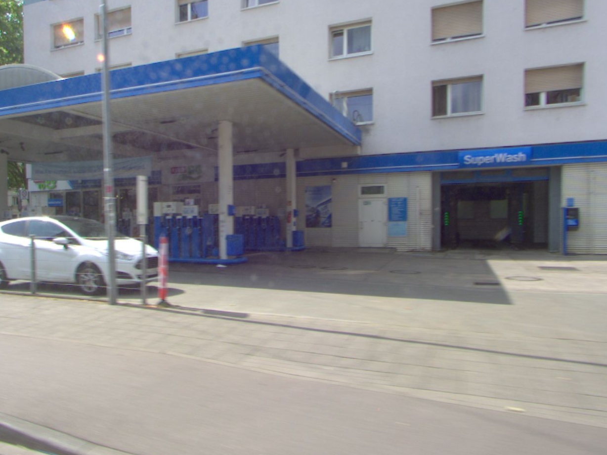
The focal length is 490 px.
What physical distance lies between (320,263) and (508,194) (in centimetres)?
1537

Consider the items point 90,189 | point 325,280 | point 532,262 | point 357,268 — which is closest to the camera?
point 325,280

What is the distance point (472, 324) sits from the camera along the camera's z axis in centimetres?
680

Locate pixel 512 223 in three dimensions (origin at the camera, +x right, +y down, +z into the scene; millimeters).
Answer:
(10511, -192, 26393)

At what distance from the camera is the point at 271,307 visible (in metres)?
7.79

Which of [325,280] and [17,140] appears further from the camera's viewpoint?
[17,140]

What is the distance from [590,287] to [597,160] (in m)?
8.82

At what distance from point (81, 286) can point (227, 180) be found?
731 centimetres

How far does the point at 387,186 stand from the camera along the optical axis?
2077 centimetres

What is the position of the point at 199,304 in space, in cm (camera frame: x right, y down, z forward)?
(-173, 123, 788)

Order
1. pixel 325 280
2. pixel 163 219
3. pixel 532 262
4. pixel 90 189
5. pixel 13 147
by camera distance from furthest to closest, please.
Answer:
pixel 90 189
pixel 13 147
pixel 532 262
pixel 163 219
pixel 325 280

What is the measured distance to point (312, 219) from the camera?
857 inches

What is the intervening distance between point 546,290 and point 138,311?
857cm

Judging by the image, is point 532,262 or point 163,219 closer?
point 163,219

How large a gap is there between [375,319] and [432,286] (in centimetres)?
499

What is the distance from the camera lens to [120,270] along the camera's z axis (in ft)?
27.8

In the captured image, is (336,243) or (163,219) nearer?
(163,219)

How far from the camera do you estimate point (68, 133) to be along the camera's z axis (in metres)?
17.0

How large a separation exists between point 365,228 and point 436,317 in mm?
13914

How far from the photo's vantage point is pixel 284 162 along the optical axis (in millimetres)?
21909

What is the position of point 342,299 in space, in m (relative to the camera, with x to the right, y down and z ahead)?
(0.68, 1.25, 8.89)

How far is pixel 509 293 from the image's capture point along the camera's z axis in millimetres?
10552

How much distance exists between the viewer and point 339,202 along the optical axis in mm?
21391
